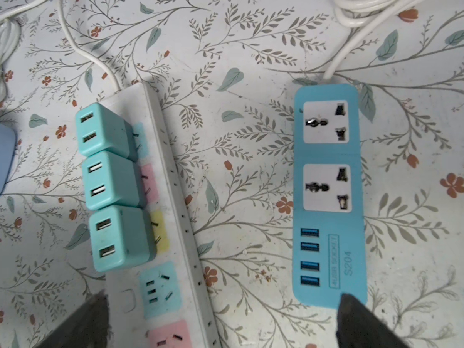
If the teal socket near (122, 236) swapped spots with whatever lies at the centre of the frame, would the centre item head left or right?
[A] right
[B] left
[B]
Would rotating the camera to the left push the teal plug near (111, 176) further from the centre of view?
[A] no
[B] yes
[A]
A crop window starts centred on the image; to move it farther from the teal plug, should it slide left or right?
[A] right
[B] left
[A]
